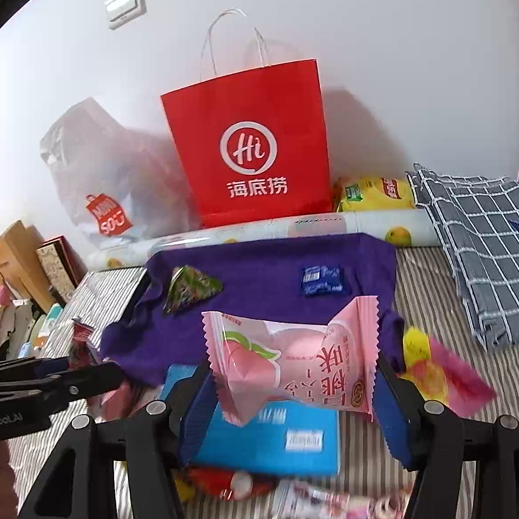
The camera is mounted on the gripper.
Find the distance between the red paper bag at (x=249, y=152) and the purple cloth at (x=263, y=268). (in inches) Answer in a sentence.
Answer: The actual distance between the red paper bag at (x=249, y=152) and the purple cloth at (x=263, y=268) is close to 6.7 inches.
Find the distance between the white Miniso plastic bag at (x=111, y=183) and the blue box at (x=272, y=442). (in inches) Answer in a sentence.
Answer: The actual distance between the white Miniso plastic bag at (x=111, y=183) and the blue box at (x=272, y=442) is close to 16.9 inches.
Find the distance between the long candy pack at (x=343, y=504) and the blue packet at (x=321, y=280). (in inches) Answer in a sentence.
Answer: The actual distance between the long candy pack at (x=343, y=504) and the blue packet at (x=321, y=280) is close to 9.8 inches.
Find the distance between the pink peach snack packet at (x=294, y=361) and the rolled mat at (x=298, y=232). (in inches) Answer in a sentence.
Answer: The actual distance between the pink peach snack packet at (x=294, y=361) and the rolled mat at (x=298, y=232) is close to 12.0 inches.
Find the distance between the yellow drink pack at (x=374, y=192) and the green snack at (x=191, y=286). (in inches) Answer in a sentence.
Answer: The actual distance between the yellow drink pack at (x=374, y=192) and the green snack at (x=191, y=286) is close to 12.7 inches.
Not the length, the width: how wide is the blue packet at (x=321, y=280)? (in inches) Answer in a sentence.
Answer: A grasp on the blue packet at (x=321, y=280) requires a jaw opening of about 2.1 inches.
What's the z-distance of the blue box at (x=272, y=442) from the camera? (in inches) Answer in a sentence.
Answer: In this image, the depth of the blue box at (x=272, y=442) is roughly 6.8 inches.
